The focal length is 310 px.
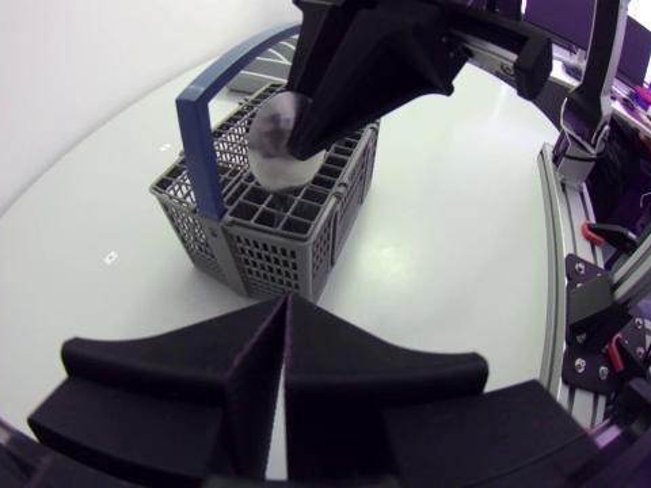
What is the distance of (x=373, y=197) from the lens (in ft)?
1.275

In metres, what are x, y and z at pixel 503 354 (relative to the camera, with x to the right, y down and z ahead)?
(0.183, 0.115, 0.262)

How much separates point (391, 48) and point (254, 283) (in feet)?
0.734

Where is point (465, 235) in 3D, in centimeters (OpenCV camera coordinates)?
(17.5, -0.9, 35.4)

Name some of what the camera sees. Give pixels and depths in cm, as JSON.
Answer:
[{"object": "blue handle", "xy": [202, 105], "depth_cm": 14.5}]

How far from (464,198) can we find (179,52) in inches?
31.18

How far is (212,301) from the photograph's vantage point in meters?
0.294

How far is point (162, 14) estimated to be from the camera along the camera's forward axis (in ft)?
1.740

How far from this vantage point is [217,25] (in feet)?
2.361

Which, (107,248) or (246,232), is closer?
(246,232)

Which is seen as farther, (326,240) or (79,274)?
(79,274)

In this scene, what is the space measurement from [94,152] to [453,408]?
66.6cm

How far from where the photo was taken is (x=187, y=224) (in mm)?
243

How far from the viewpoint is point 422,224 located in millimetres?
363

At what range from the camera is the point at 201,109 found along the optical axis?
14.6cm

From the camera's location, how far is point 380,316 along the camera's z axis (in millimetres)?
290

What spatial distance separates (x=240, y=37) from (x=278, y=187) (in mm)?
983

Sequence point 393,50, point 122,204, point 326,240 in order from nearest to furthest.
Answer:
point 393,50, point 326,240, point 122,204
